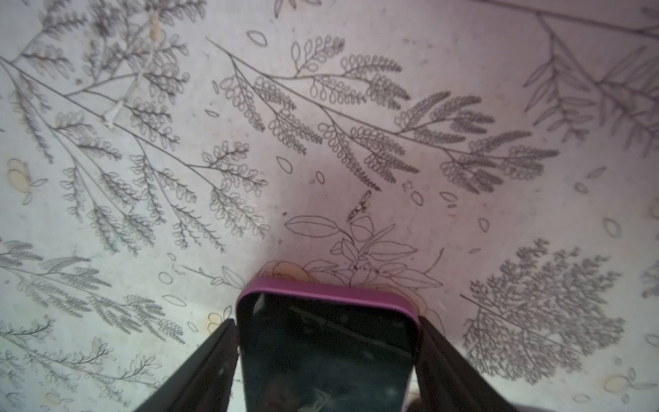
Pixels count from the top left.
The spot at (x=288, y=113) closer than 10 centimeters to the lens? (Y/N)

Y.

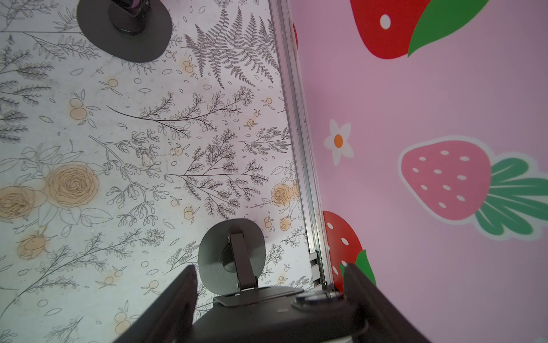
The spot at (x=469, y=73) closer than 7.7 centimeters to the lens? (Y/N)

N.

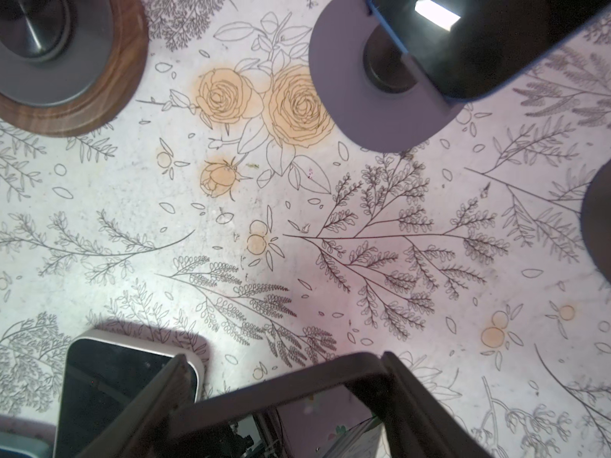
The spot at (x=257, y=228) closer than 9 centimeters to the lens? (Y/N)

N.

